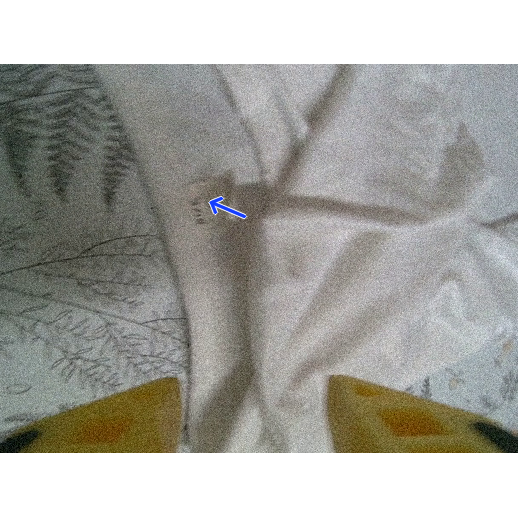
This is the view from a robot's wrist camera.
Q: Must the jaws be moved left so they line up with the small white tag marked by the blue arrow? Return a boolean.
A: true
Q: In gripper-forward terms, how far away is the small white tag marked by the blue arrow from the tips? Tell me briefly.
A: About 8.6 cm along the axis.
